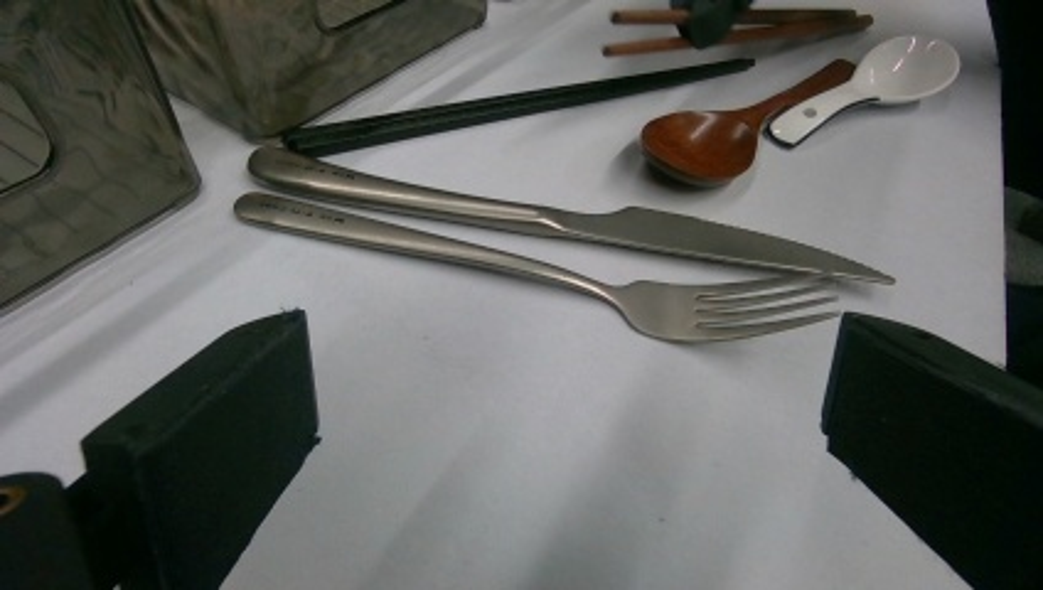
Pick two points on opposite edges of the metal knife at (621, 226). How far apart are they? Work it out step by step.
Actual span: about 22.3 cm
Edges: (250, 166), (872, 268)
Apparent span = sqrt((872 - 250)^2 + (268 - 166)^2) = 630 px
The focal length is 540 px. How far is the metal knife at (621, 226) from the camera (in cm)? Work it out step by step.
Depth = focal length * actual span / apparent span = 540 * 22.3 / 630 = 19.1 cm
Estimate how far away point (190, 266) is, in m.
0.165
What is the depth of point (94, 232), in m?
0.157
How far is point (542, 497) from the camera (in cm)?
13.5
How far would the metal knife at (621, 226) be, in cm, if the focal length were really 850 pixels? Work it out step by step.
Depth = focal length * actual span / apparent span = 850 * 22.3 / 630 = 30.1 cm
